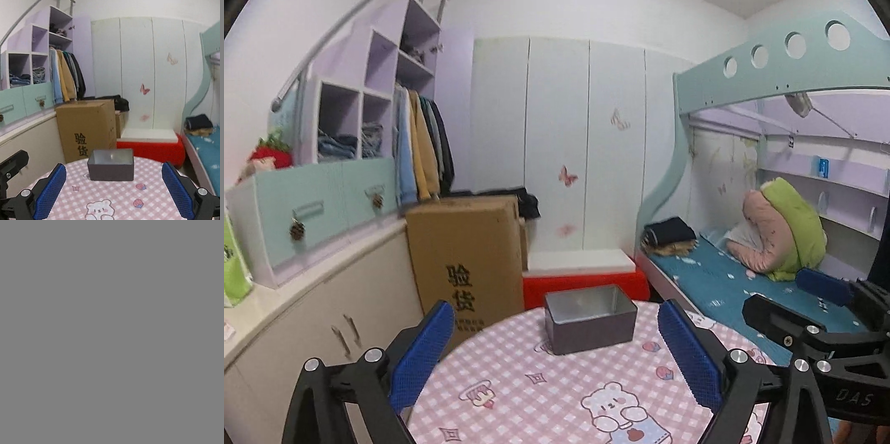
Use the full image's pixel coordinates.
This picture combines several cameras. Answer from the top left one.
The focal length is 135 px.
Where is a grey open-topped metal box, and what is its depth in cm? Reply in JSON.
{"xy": [111, 164], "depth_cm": 38.9}
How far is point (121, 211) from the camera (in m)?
0.299
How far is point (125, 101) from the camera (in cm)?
147.7
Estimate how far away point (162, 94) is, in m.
1.518
